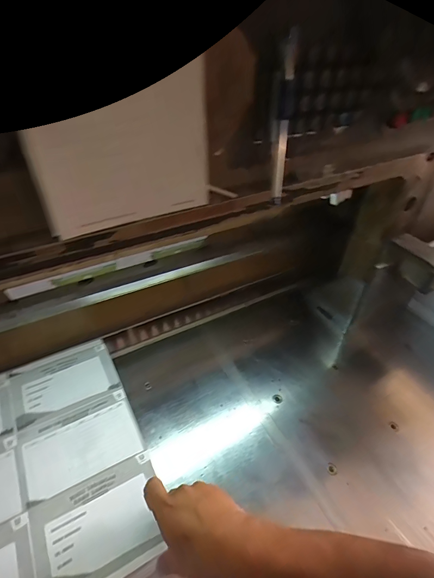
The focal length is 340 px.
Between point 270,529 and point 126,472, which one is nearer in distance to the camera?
point 270,529

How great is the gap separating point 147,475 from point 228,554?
16.9 cm

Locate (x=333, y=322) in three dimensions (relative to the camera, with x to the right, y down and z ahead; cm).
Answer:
(25.4, 7.3, 74.7)

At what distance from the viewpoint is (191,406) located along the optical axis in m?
0.587

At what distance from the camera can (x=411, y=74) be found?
1.112ft

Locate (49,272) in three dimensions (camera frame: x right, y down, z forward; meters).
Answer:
(-0.211, -0.020, 0.431)

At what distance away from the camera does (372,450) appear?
54.6cm

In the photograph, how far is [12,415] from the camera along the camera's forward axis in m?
0.505

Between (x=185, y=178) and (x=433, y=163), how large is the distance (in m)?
0.497

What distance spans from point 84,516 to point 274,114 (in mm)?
490

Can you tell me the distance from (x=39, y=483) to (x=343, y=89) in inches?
22.51

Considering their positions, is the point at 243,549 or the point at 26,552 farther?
the point at 26,552

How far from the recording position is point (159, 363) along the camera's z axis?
0.647 m

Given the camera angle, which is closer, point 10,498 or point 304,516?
point 10,498

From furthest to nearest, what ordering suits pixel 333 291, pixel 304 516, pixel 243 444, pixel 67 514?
pixel 333 291 > pixel 243 444 > pixel 304 516 > pixel 67 514

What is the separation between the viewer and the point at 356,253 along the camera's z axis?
2.247 feet

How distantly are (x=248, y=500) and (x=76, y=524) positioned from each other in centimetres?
23.3

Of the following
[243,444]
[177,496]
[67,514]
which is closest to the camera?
[177,496]

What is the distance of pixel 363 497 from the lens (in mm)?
491

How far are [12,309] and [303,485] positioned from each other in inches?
19.46

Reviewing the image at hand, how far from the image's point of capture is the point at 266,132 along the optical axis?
0.317 m

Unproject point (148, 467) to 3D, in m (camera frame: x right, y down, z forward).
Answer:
(-0.093, 0.241, 0.463)

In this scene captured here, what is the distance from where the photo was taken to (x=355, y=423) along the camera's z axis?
579mm
